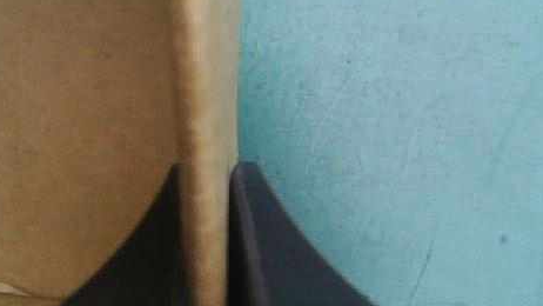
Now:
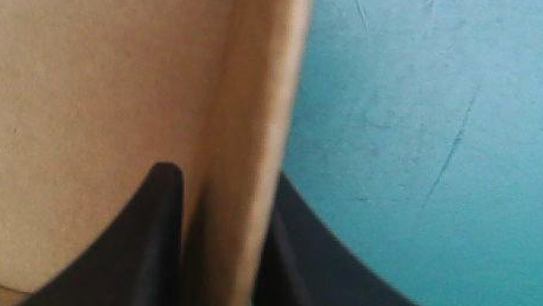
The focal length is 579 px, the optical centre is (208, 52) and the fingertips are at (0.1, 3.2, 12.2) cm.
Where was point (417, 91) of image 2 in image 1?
[400, 219]
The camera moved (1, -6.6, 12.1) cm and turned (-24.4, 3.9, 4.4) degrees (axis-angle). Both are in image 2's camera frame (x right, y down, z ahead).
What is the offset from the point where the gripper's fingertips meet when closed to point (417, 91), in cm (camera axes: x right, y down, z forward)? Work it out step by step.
Match in image 1: (400, 219)
Lens distortion: small
Without the rotation = (400, 219) rotated by (24.4, -3.9, -4.4) degrees = (355, -46)
Parallax in y = -46 − 91 = -137 px
Pixels from centre = -46 − 52 = -98 px
Depth = (focal length × move down − pixels from centre × move ahead) ÷ parallax = (579 × (-6.6) − (-98) × 12.1) ÷ (-137) = (-3821.4 − (-1185.8)) ÷ (-137) = -2635.6 ÷ (-137) = 19.2 cm
Right of the camera = (x − centre x) × depth ÷ focal length = (417 − 208) × 19.2 ÷ 579 = 6.9 cm
Down from the camera = (y − centre y) × depth ÷ focal length = (91 − 52) × 19.2 ÷ 579 = 1.3 cm
From the fingertips = (right, down, depth) − fingertips = (6.9, 1.3, 19.2) − (0.1, 3.2, 12.2) = (6.8, -1.9, 7.0) cm
Between the fingers? no
